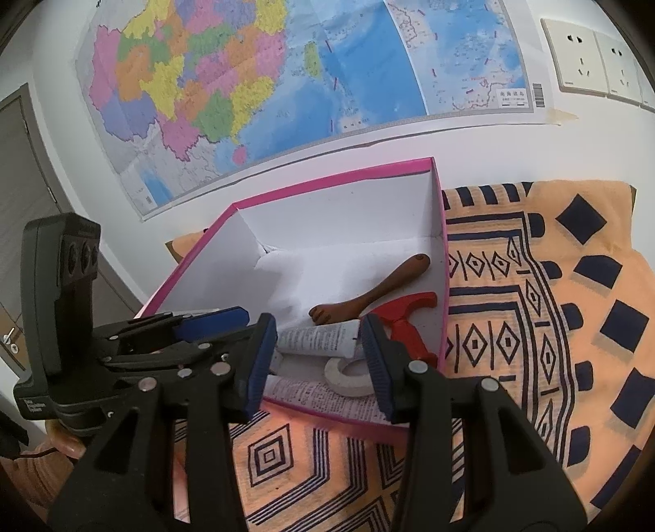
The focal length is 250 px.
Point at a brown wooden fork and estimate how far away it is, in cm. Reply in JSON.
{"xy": [368, 296], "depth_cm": 25.2}
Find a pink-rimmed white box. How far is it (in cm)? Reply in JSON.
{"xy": [339, 179], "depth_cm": 27.9}
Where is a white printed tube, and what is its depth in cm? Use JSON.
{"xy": [319, 337], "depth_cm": 21.4}
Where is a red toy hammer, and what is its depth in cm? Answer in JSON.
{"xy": [405, 323], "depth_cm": 20.4}
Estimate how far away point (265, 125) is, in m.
0.309
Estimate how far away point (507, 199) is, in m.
0.217
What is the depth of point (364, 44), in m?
0.195
